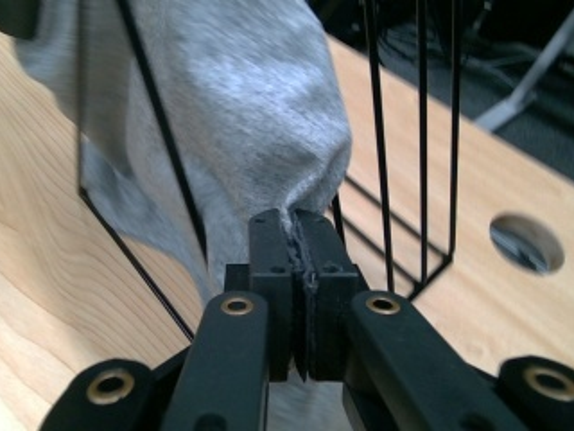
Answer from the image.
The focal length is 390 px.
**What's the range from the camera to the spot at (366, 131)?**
331 millimeters.

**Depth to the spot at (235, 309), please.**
69 millimeters.

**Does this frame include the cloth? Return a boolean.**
True

